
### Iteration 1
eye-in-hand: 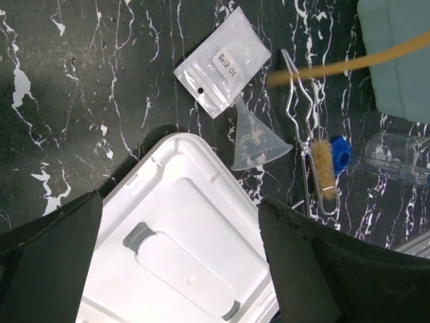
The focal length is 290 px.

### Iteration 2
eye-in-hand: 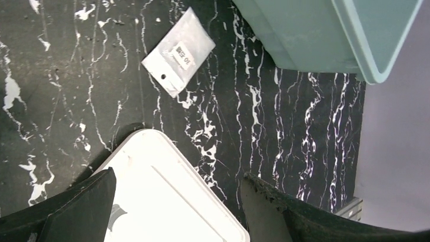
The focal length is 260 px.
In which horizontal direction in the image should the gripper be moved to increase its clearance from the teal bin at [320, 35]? left
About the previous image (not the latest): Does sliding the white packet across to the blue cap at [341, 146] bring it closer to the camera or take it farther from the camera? farther
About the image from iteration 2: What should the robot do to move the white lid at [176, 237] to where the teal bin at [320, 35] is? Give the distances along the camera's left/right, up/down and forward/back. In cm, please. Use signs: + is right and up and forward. [16.1, 24.9, -7.2]
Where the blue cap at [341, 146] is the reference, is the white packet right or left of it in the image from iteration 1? left
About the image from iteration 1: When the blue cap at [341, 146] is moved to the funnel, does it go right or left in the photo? left
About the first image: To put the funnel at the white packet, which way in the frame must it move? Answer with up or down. up
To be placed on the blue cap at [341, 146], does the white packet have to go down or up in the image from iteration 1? down
